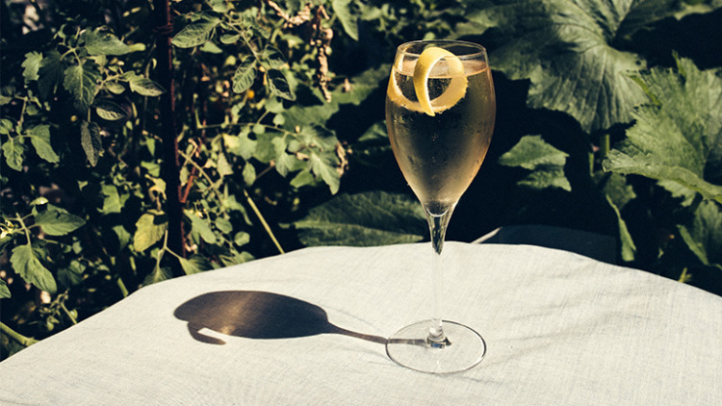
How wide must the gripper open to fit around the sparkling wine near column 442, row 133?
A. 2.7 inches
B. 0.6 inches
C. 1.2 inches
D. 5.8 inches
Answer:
A. 2.7 inches
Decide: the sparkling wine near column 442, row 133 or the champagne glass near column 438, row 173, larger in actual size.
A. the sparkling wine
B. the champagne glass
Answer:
B. the champagne glass
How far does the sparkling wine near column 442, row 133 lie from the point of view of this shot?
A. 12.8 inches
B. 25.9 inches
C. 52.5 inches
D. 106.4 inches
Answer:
B. 25.9 inches
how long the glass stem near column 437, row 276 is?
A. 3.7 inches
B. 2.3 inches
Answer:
A. 3.7 inches
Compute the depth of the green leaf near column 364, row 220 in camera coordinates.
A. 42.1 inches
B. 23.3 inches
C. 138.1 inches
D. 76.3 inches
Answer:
A. 42.1 inches
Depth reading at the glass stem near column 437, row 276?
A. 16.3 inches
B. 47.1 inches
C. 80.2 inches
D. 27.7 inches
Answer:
D. 27.7 inches
